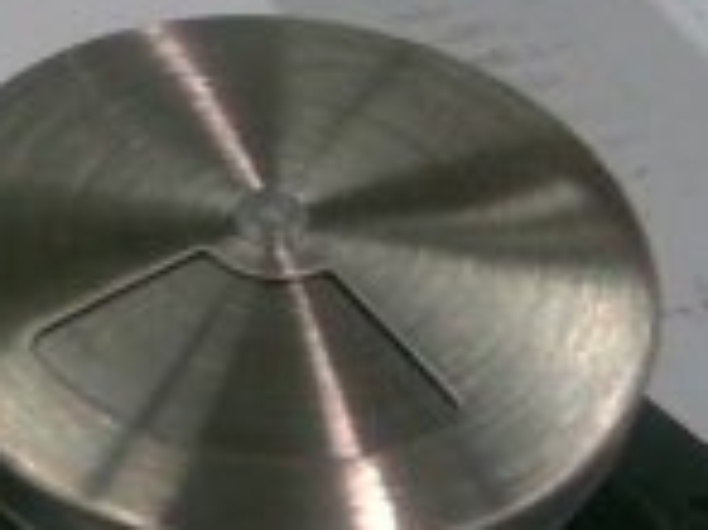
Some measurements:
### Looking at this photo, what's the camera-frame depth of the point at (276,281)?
~7.5 cm

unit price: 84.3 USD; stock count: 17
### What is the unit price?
84.3 USD

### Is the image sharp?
No, the image is rather soft and blurry, with low detail.

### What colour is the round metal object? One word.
Silver

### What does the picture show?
A close-up of a round, brushed-metal object with a small central disc and a fan-shaped outline on its top, with a pale surface behind it.

